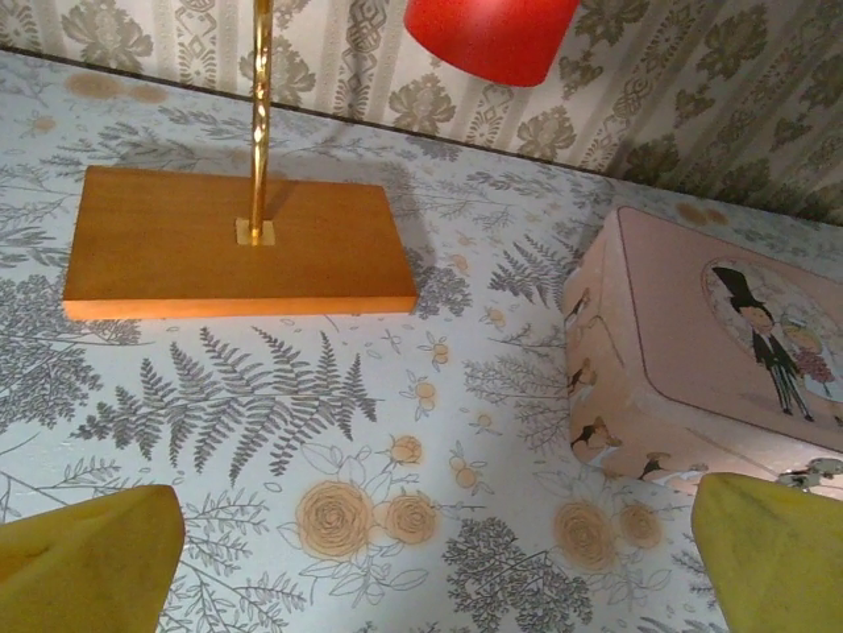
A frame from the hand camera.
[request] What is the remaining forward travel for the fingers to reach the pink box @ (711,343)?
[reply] Around 0.204 m
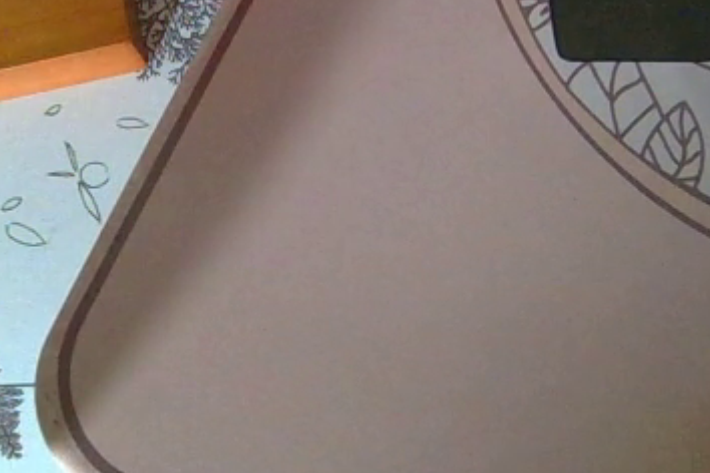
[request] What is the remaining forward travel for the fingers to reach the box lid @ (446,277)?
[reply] Around 0.013 m
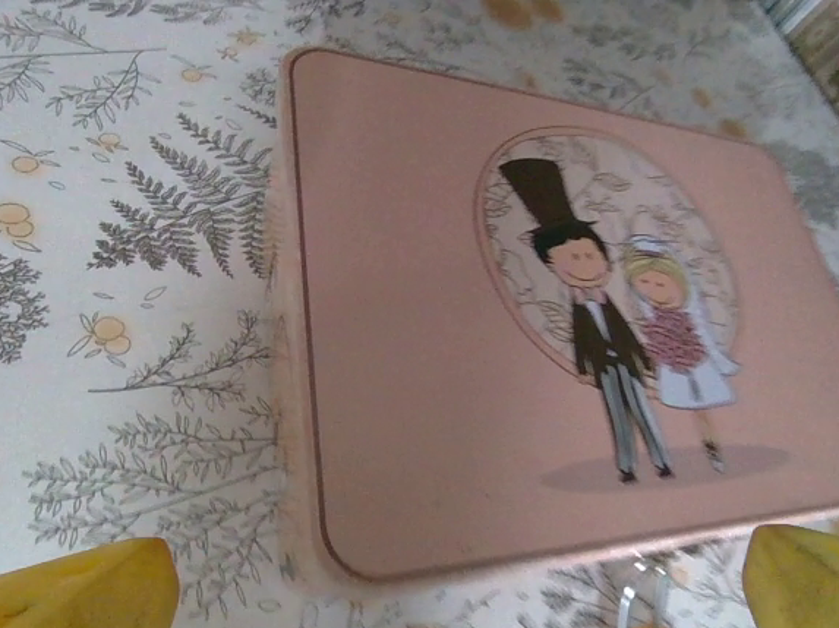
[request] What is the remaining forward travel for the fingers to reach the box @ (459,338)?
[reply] Around 0.085 m
